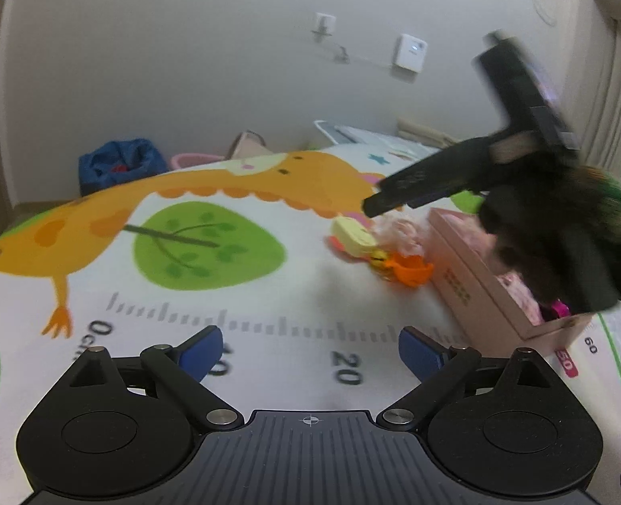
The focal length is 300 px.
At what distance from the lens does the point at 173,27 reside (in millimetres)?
805

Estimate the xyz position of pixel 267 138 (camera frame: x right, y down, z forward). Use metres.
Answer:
(-0.178, -0.477, 1.178)

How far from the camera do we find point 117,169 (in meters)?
0.98

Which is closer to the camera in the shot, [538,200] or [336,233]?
[538,200]

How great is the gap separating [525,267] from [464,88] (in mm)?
1418

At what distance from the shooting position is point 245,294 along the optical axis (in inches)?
10.11

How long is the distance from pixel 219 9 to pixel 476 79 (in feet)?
3.93

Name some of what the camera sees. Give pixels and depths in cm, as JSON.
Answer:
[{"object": "box", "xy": [505, 301], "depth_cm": 22.1}]

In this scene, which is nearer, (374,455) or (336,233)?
(374,455)

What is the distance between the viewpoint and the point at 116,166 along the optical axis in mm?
980

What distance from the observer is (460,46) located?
1.02 meters

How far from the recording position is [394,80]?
1110 millimetres

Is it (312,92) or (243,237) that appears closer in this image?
(243,237)

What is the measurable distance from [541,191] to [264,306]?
225 millimetres

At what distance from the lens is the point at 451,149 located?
16.1 centimetres

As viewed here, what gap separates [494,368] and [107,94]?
1.38 metres

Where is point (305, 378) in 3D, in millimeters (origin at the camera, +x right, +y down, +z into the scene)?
(-3, 91, 201)

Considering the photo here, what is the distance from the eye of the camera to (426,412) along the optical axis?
60 mm
